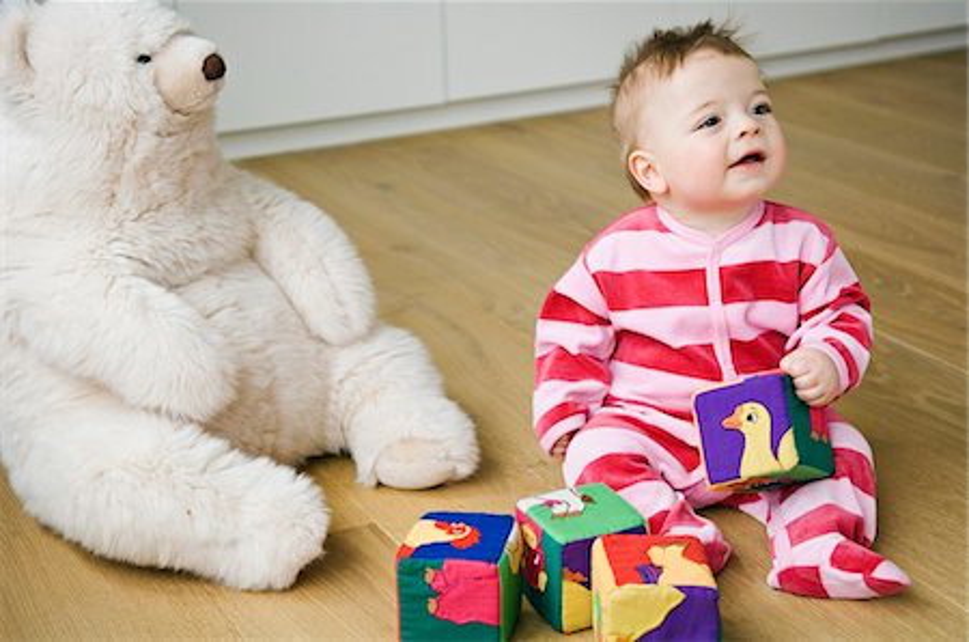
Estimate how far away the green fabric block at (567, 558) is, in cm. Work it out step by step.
Edge pixels: (581, 486), (581, 631)
Actual size ≈ 11.5 cm
Size in pixels = 631 - 486 = 145 px
Focal length ≈ 2470 px
Depth = focal length × actual size / size in pixels = 2470 × 11.5 / 145 = 195.9 cm
